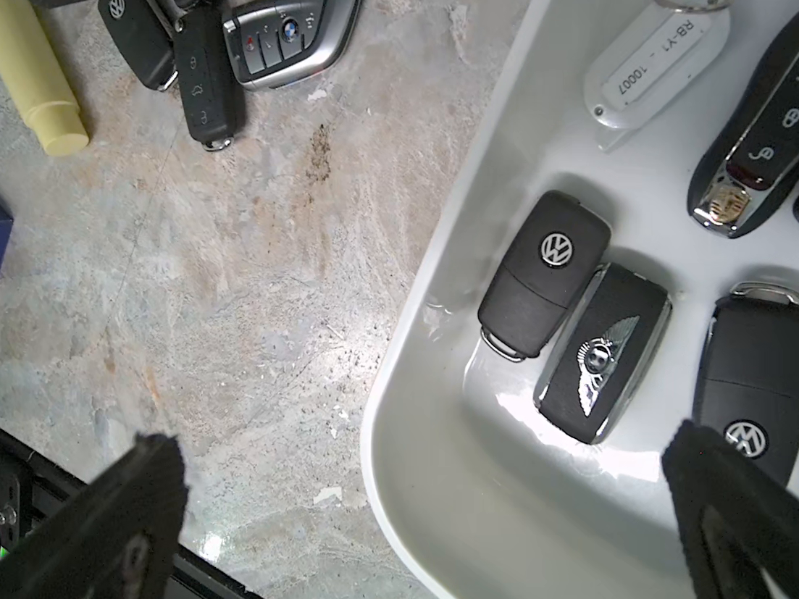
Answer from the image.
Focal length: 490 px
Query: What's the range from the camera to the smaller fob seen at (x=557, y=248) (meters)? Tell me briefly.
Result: Looking through the camera, the smaller fob seen at (x=557, y=248) is about 0.199 m away.
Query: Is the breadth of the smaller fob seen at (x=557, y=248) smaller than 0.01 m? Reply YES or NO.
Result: NO.
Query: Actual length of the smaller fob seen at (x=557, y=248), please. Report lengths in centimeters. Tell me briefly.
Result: Along its longest axis, the smaller fob seen at (x=557, y=248) measures 6.8 cm.
